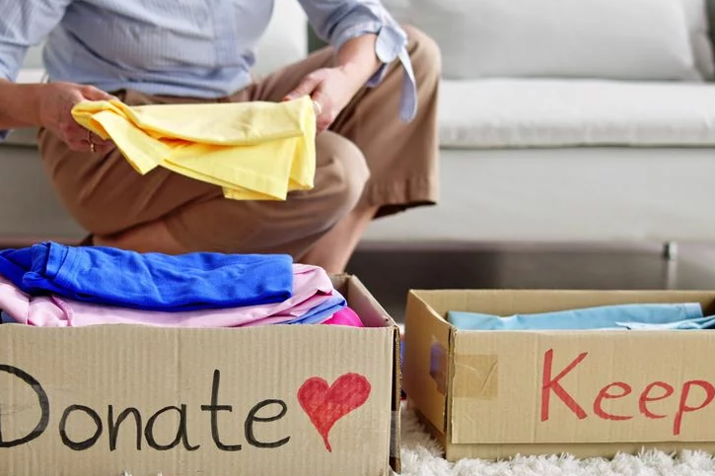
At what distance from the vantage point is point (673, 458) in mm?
1184

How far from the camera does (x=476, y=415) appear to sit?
3.76 feet

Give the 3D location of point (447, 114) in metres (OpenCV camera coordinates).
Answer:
(0.14, -0.19, 1.88)

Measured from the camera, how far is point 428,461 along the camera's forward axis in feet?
3.78

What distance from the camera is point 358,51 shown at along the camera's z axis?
4.96 ft

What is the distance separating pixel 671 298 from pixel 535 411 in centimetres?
33

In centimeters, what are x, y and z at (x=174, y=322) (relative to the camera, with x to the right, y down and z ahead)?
(-17, 8, 109)

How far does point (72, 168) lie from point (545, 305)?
2.11ft

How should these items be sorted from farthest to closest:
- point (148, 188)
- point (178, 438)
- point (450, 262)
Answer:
point (450, 262)
point (148, 188)
point (178, 438)

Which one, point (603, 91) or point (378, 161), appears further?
point (603, 91)

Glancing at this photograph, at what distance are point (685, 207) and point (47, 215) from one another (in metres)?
1.02

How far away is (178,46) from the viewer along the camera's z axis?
5.04ft

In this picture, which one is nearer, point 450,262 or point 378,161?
point 378,161

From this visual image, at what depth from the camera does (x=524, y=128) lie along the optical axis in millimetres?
1885

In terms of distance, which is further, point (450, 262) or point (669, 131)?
point (450, 262)

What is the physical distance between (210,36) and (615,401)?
0.73m

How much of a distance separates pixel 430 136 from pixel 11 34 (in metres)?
0.57

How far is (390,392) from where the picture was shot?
1076 millimetres

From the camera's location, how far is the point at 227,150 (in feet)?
4.19

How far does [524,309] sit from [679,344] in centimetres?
27

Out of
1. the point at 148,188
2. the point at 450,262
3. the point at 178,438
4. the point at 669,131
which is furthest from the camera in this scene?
the point at 450,262

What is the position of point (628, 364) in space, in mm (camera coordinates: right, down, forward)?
(262, 122, 1149)

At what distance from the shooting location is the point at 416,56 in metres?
1.64
